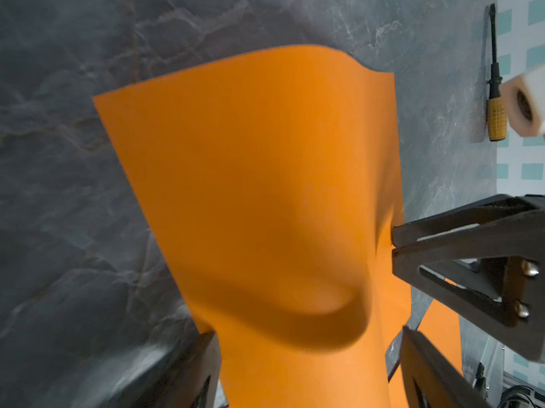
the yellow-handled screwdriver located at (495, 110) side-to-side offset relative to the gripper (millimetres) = right by 259
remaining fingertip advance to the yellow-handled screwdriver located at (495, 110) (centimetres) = 30.0
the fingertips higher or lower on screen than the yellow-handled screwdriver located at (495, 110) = lower
